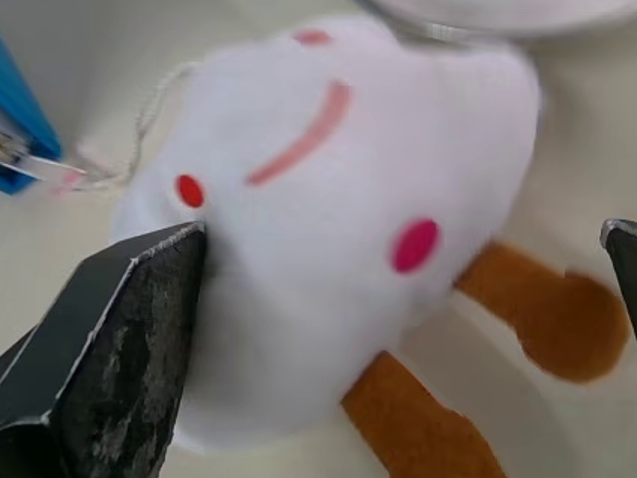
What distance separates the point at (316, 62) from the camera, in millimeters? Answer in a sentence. The camera sees the point at (316, 62) at a depth of 96 millimeters.
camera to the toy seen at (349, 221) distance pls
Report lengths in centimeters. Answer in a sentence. The camera is separated from the toy seen at (349, 221) by 8.6 centimeters.
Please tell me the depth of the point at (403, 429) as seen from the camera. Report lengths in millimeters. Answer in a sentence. The point at (403, 429) has a depth from the camera of 102 millimeters.
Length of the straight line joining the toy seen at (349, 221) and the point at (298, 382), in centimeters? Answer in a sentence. The direct distance between the toy seen at (349, 221) and the point at (298, 382) works out to 2.7 centimeters.
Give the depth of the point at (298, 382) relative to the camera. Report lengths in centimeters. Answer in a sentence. The camera sees the point at (298, 382) at a depth of 9.4 centimeters.
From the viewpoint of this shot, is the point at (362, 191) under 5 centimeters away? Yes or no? No
